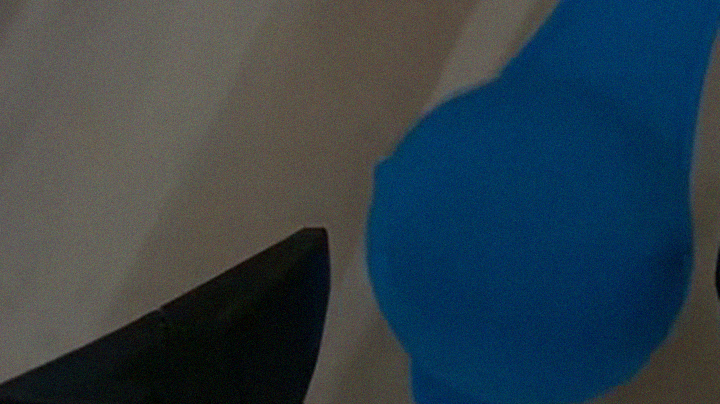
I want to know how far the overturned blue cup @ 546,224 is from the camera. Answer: Roughly 108 millimetres.
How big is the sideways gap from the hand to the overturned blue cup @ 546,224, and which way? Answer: Right by 4 millimetres.
